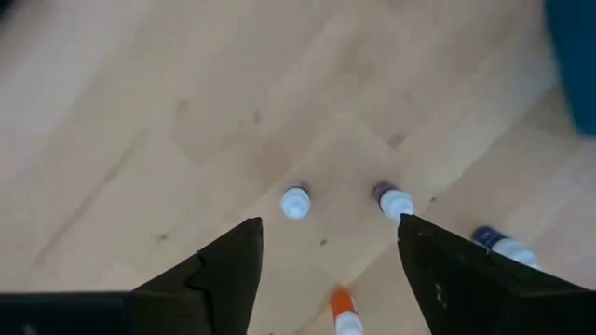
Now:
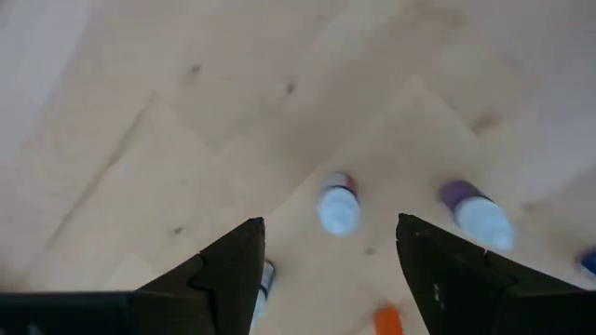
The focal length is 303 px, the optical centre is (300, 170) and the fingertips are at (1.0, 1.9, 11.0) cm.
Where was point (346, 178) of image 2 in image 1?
[302, 185]
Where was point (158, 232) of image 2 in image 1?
[146, 239]
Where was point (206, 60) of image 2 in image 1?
[193, 97]
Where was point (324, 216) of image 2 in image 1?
[285, 215]
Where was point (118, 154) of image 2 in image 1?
[114, 174]
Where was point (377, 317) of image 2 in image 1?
[333, 300]
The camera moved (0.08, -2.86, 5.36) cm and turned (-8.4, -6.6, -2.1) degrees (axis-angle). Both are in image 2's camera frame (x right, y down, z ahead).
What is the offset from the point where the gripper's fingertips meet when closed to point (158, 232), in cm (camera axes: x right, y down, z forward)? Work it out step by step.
Same point in image 1: (146, 239)
Lens distortion: small
Without the rotation = (146, 239) rotated by (8.4, 6.6, 2.1) degrees = (189, 187)
Shift in y = 187 - 232 = -45 px
Pixels from centre = 187 - 170 = 17 px
Depth = (focal length × move down - pixels from centre × move ahead) / shift = (303 × (-2.86) - 17 × 5.36) / (-45) = (-866.58 - 91.12) / (-45) = -957.7 / (-45) = 21.3 cm
Right of the camera = (x - centre x) × depth / focal length = (158 - 300) × 21.3 / 303 = -10.0 cm
Down from the camera = (y - centre y) × depth / focal length = (232 - 170) × 21.3 / 303 = 4.4 cm
From the fingertips = (right, down, depth) - fingertips = (-10.0, 4.4, 21.3) - (1.0, 1.9, 11.0) = (-11.0, 2.5, 10.3) cm
Between the fingers? no
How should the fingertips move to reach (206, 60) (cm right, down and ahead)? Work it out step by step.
Same point in image 1: (193, 97)
Lens distortion: small
Without the rotation = (193, 97) rotated by (8.4, 6.6, 2.1) degrees = (230, 48)
Shift in x = 230 - 206 = 24 px
Pixels from centre = 230 - 300 = -70 px
Depth = (focal length × move right - pixels from centre × move ahead) / shift = (303 × 0.08 - (-70) × 5.36) / 24 = (24.24 - (-375.2)) / 24 = 399.44 / 24 = 16.6 cm
Right of the camera = (x - centre x) × depth / focal length = (206 - 300) × 16.6 / 303 = -5.1 cm
Down from the camera = (y - centre y) × depth / focal length = (60 - 170) × 16.6 / 303 = -6.0 cm
From the fingertips = (right, down, depth) - fingertips = (-5.1, -6.0, 16.6) - (1.0, 1.9, 11.0) = (-6.1, -7.9, 5.6) cm
Between the fingers? no
